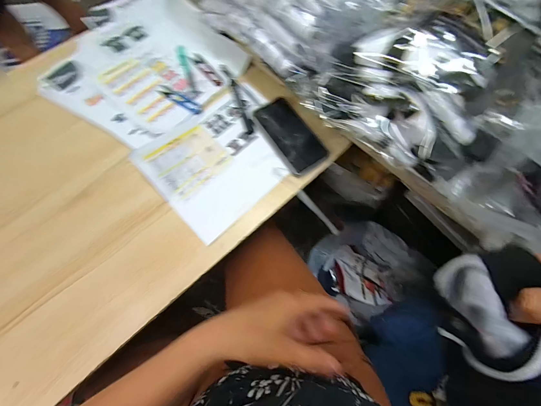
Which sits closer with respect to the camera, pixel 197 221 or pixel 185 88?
pixel 197 221

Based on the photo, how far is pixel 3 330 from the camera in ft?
1.196

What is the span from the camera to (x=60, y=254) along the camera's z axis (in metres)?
0.409

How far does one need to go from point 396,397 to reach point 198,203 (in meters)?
0.569

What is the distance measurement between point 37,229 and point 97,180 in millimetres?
120

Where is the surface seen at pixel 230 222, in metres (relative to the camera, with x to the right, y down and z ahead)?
(-0.069, 0.034, 0.427)

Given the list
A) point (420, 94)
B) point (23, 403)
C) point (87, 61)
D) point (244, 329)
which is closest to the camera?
point (244, 329)

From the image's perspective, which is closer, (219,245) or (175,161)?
(219,245)

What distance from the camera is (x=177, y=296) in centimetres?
39.1

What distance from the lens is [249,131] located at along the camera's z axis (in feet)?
1.595

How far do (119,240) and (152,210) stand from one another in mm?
73

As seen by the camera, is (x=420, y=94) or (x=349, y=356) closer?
(x=420, y=94)

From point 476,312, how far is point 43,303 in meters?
0.543

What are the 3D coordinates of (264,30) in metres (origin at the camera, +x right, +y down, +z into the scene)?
(-0.010, -0.290, 0.416)

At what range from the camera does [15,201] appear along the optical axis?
17.41 inches

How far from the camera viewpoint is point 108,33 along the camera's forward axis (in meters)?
0.543

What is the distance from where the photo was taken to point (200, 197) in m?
0.442

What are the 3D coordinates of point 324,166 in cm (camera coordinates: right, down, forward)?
(10.1, -7.0, 46.5)

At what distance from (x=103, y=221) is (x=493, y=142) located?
0.593 m

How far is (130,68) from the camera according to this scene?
20.46 inches

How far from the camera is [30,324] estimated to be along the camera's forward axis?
370 millimetres

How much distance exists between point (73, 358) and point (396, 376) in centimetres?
59.9

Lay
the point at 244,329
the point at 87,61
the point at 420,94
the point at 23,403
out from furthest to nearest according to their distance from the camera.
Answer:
the point at 87,61 → the point at 23,403 → the point at 420,94 → the point at 244,329
